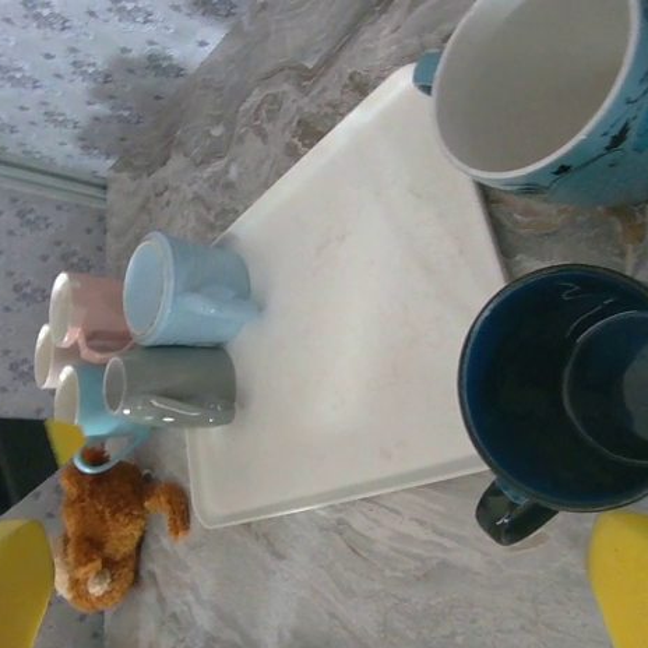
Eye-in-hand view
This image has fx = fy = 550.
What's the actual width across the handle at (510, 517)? 0.025 m
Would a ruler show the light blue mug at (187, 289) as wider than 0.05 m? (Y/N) Y
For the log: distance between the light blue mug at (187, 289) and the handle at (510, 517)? 0.321 m
